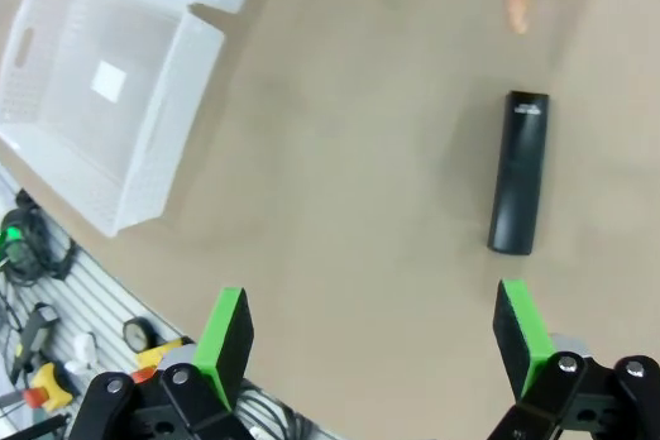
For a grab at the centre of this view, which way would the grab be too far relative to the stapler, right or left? left
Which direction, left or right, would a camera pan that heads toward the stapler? right
